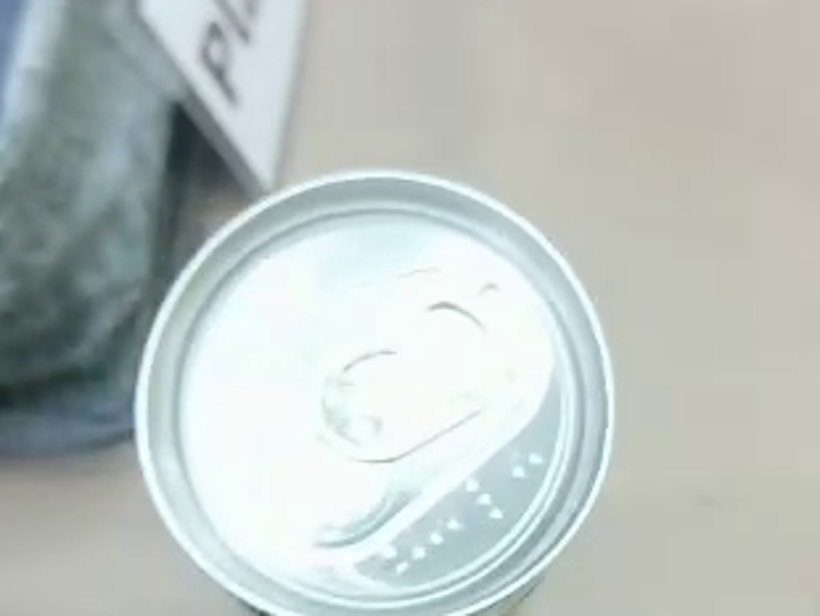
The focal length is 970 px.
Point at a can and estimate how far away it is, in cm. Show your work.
Pixel: (371, 400)
Edges: (230, 590), (522, 220)
Size in pixels = √((522 - 230)² + (590 - 220)²) = 471 px
Actual size ≈ 5.3 cm
Depth = focal length · actual size / size in pixels = 970 · 5.3 / 471 = 10.9 cm
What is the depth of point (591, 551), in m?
0.229
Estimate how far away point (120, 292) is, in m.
0.201
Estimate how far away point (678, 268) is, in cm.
25.4
